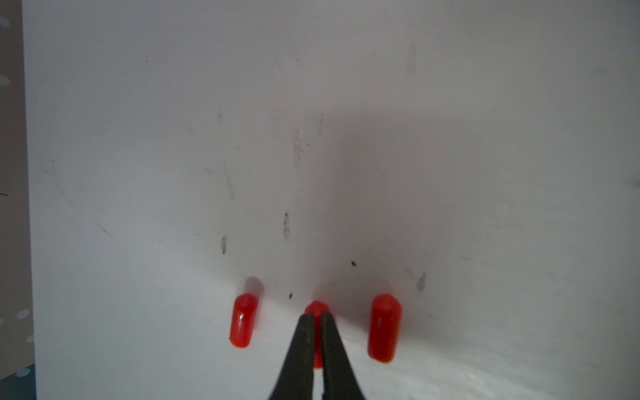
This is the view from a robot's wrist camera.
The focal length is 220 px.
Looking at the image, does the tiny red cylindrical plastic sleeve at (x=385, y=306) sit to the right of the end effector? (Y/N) Y
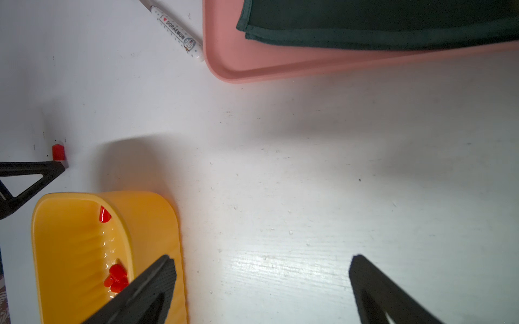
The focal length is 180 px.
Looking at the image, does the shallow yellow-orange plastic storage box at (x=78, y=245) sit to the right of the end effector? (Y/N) N
